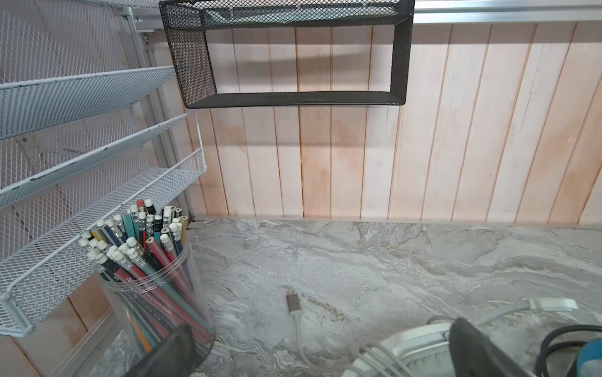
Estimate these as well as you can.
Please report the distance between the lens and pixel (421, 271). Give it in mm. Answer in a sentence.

Pixel (421, 271) sits 435 millimetres from the camera.

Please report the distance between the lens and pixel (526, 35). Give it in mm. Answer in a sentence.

Pixel (526, 35) sits 428 millimetres from the camera.

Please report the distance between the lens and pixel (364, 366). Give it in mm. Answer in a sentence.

Pixel (364, 366) sits 247 millimetres from the camera.

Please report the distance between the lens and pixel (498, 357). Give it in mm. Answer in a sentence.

Pixel (498, 357) sits 69 millimetres from the camera.

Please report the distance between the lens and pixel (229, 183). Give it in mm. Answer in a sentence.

Pixel (229, 183) sits 630 millimetres from the camera.

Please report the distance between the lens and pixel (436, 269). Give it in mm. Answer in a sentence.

Pixel (436, 269) sits 437 millimetres from the camera.

